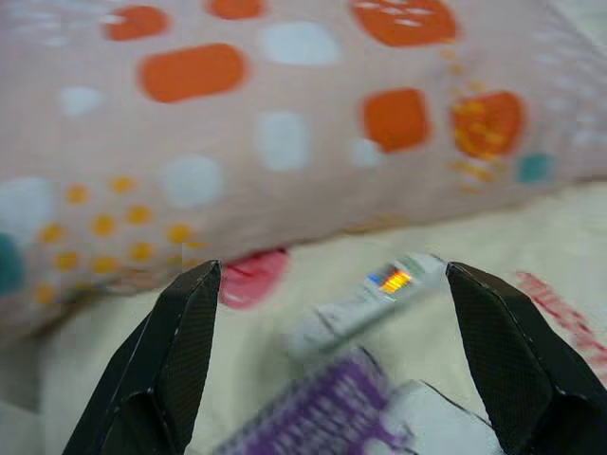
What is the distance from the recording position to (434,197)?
0.342 metres

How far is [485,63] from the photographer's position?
0.339 meters

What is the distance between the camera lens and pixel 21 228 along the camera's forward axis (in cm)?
25.8

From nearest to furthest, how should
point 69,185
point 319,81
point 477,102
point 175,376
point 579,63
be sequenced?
point 175,376, point 69,185, point 319,81, point 477,102, point 579,63

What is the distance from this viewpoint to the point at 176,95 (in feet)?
0.912

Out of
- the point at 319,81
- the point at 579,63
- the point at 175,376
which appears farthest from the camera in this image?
the point at 579,63

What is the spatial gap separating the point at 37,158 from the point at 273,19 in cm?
20.4

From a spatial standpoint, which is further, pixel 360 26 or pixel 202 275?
pixel 360 26

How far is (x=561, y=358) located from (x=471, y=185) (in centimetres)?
30.0

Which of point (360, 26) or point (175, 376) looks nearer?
point (175, 376)

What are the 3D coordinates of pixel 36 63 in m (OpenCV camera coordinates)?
(-0.196, -0.121, 0.290)

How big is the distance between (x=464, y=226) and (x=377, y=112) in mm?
152

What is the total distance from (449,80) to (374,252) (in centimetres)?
16.0

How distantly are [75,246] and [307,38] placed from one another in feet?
0.756

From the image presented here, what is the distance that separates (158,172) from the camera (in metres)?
0.266

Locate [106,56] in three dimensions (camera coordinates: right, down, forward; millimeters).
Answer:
(-143, -126, 287)

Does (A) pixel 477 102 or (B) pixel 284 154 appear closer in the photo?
(B) pixel 284 154

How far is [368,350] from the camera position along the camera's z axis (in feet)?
1.034

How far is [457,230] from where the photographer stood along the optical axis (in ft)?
1.235

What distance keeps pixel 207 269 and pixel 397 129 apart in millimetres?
245

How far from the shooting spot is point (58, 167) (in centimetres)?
26.0

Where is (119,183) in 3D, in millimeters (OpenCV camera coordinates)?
(-122, -29, 262)

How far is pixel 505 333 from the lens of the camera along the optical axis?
0.082 m
